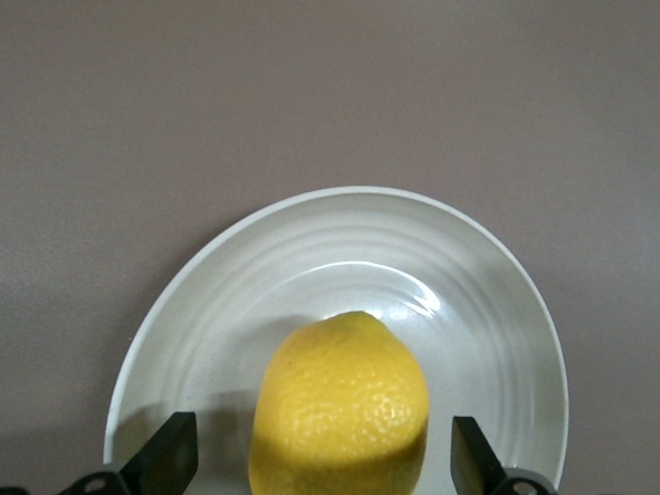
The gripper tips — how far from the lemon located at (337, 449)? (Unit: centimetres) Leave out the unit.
4.0
